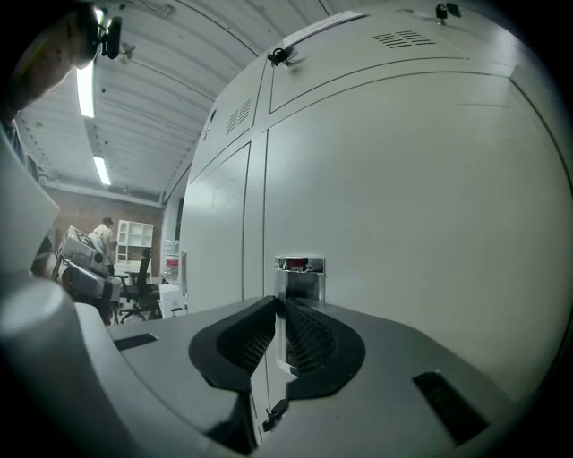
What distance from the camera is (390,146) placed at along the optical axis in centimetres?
6.4

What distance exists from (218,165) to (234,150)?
0.153 feet

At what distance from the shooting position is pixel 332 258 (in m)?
0.08

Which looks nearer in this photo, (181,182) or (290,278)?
(290,278)

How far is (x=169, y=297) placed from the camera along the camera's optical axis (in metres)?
0.97

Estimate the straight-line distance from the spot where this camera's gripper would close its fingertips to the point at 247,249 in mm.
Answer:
53

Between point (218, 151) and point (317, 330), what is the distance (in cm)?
29.7

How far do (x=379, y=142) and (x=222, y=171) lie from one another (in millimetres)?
206

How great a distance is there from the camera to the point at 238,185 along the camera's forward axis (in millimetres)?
157

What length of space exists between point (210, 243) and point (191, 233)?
4.29 inches

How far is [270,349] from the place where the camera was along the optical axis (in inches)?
4.17

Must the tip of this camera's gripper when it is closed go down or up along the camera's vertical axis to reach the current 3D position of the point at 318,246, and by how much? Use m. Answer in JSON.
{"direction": "up", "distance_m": 0.043}

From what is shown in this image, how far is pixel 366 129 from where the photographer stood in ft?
0.24

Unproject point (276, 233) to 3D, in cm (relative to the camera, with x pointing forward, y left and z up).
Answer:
(11.1, 0.7, -0.2)

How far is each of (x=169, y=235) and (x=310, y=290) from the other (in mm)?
4071

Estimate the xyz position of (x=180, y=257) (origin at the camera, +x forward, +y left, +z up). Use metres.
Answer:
(0.285, 0.259, -0.065)

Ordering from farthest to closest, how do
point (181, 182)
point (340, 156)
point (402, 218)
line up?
point (181, 182), point (340, 156), point (402, 218)

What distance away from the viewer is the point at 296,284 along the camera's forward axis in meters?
0.10

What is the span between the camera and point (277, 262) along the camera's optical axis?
10.6 centimetres

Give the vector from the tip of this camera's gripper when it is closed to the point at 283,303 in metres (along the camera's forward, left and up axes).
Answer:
(0.001, -0.006, -0.009)

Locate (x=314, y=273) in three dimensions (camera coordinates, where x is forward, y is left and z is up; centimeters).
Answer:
(10.2, -2.4, -3.3)

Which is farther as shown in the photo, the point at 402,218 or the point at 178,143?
the point at 178,143

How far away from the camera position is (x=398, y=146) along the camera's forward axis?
0.06m

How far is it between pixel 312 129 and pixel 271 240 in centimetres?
10.4

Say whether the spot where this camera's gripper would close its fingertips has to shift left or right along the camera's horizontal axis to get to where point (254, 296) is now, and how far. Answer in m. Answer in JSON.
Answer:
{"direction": "left", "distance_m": 0.021}

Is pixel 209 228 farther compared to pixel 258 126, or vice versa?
pixel 209 228

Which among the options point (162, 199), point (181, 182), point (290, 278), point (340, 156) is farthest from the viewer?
point (162, 199)
